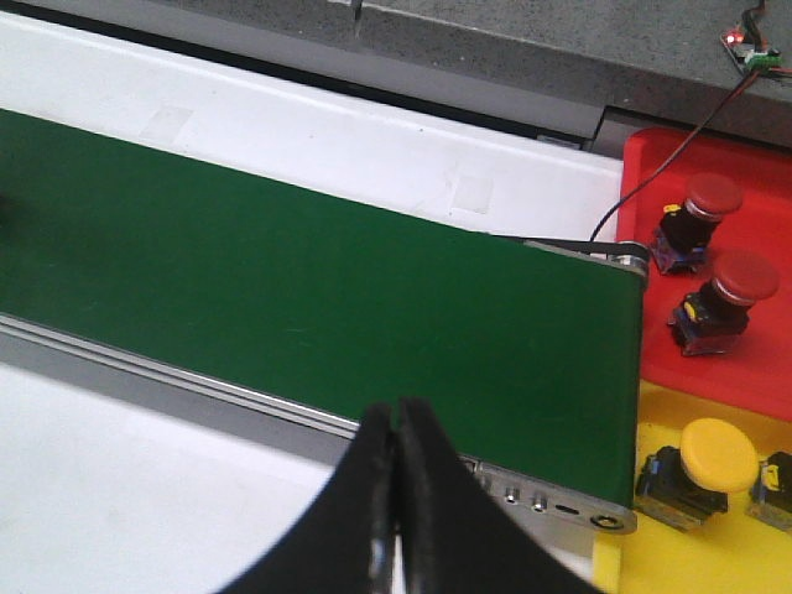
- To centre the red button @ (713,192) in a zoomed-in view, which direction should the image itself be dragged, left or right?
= left
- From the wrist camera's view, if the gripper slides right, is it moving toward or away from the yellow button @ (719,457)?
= toward
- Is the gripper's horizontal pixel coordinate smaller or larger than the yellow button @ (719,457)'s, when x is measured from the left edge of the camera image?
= smaller
